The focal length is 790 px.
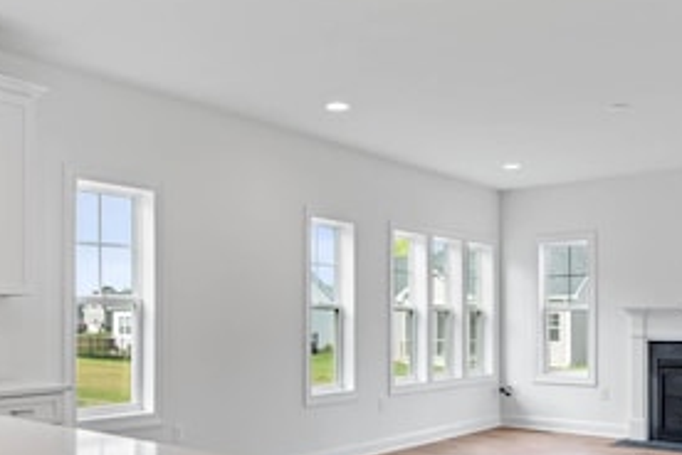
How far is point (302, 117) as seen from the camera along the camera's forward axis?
596cm

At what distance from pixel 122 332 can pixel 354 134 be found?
8.26ft

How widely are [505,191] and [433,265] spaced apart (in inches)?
61.7

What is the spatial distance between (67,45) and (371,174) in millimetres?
3290

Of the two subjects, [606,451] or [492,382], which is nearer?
[606,451]

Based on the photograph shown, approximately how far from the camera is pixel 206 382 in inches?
214

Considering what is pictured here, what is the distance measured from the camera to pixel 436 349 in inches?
318

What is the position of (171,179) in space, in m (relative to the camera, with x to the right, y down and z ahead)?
(-1.14, -0.30, 5.37)

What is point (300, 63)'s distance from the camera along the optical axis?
187 inches

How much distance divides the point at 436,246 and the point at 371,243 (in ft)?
4.19

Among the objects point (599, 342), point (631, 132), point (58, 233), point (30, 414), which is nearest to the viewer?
point (30, 414)

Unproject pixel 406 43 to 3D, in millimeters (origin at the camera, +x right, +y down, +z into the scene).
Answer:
(354, -971, 4428)

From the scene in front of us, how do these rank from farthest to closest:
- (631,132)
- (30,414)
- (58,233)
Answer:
(631,132), (58,233), (30,414)

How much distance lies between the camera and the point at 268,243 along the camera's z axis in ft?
19.9

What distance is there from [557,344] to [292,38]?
18.2 ft

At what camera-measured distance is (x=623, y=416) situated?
7956 mm

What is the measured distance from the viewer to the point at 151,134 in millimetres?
5281

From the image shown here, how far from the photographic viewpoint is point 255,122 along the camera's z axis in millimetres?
6064

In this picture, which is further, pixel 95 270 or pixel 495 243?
pixel 495 243

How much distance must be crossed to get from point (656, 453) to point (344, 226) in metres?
3.55

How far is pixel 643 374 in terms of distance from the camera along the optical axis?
25.4 ft

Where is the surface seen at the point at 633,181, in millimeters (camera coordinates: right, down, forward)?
(2991, -433, 8176)

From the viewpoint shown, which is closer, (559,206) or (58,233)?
(58,233)
